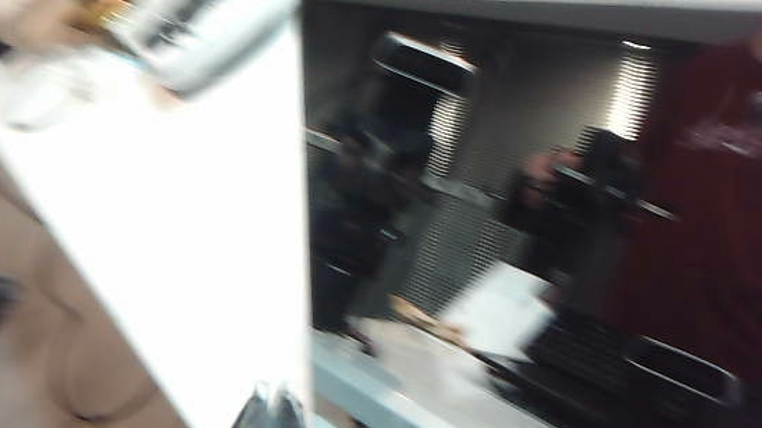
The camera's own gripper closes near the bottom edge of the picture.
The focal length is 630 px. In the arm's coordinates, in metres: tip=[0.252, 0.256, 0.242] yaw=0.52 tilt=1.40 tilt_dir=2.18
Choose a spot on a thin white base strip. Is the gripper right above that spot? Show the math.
Thin white base strip: at (428, 424)
Spot straight below the gripper: below the image
Error right in the image ~ -0.050 m
Error up in the image ~ 0.096 m
Image right, in the arm's axes = (cos(yaw), sin(yaw)) = (cos(0.52), sin(0.52)) = (0.868, 0.497)
Image up, in the arm's axes = (-sin(yaw), cos(yaw)) = (-0.497, 0.868)
Move = error right * image right + error up * image up = -0.050 * (0.868, 0.497) + 0.096 * (-0.497, 0.868) = (-0.091, 0.058) m
Target = tip + move = (0.252, 0.256) + (-0.091, 0.058) = (0.161, 0.314) m
Length of the move = sqrt((-0.091)**2 + 0.058**2) = 0.108 m
Lined up (within 0.02 m)? 0.108 >= 0.02, so no
